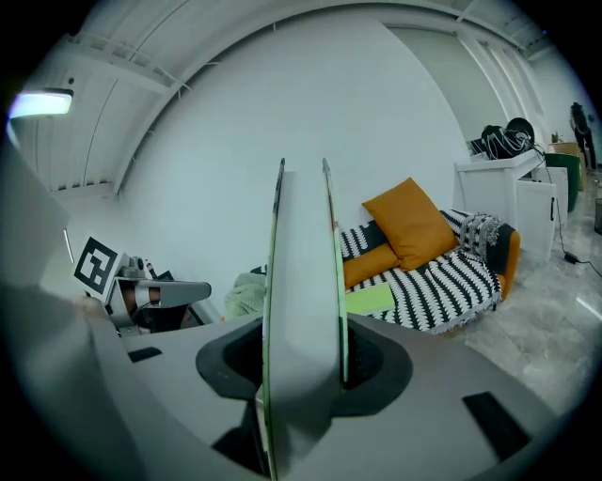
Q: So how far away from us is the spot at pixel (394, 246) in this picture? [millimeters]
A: 759 mm.
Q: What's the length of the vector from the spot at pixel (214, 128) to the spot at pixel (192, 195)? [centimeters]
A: 64.9 cm.
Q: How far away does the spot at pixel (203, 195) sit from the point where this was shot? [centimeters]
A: 109.2 cm.
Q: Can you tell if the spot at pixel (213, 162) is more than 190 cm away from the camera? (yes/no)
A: No.
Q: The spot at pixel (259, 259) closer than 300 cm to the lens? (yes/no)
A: Yes.
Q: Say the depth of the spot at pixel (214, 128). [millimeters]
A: 899 mm.
